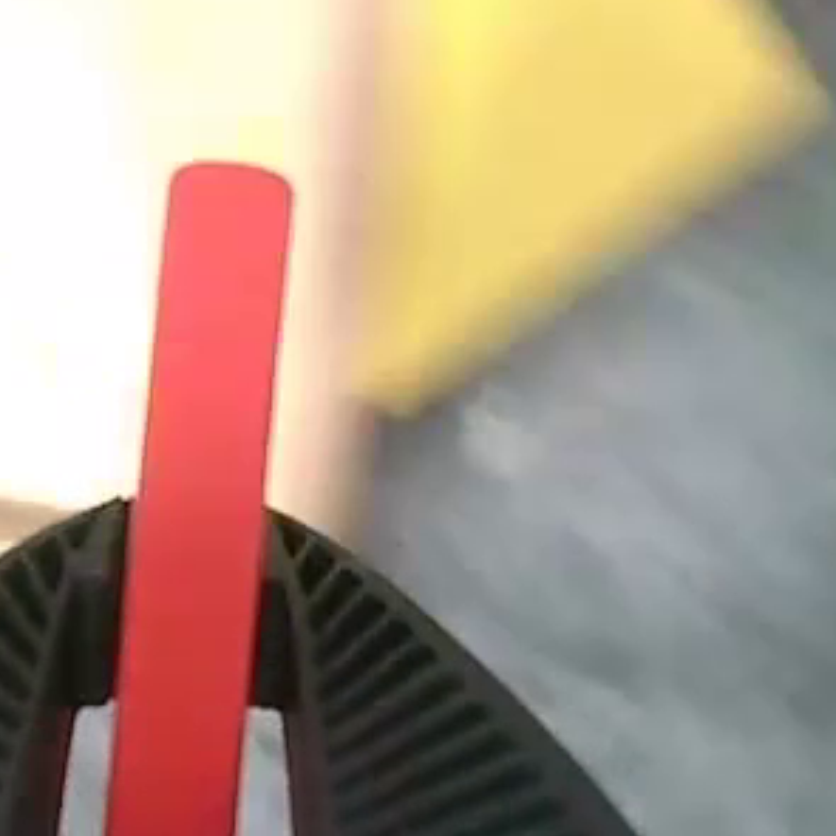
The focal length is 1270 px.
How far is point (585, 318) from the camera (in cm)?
17.9
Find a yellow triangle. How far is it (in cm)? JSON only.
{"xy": [593, 66], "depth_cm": 16.9}
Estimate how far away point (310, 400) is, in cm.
17.9
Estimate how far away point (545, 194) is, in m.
0.174
